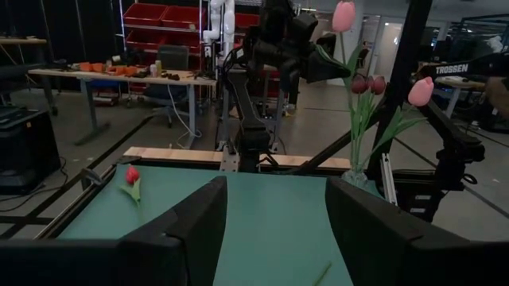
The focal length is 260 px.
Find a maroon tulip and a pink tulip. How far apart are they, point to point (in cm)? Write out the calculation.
Maroon tulip: at (359, 86), depth ~ 58.7 cm
Pink tulip: at (343, 18), depth ~ 46.8 cm
Offset in the image plane ~ 12.5 cm
Depth offset = 58.7 - 46.8 = 11.9 cm
Distance = sqrt(offset in the image plane**2 + depth offset**2) = sqrt(12.5**2 + 11.9**2) = 17.3 cm
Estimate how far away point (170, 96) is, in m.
3.419
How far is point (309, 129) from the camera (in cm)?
385.7
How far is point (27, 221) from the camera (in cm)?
173.4
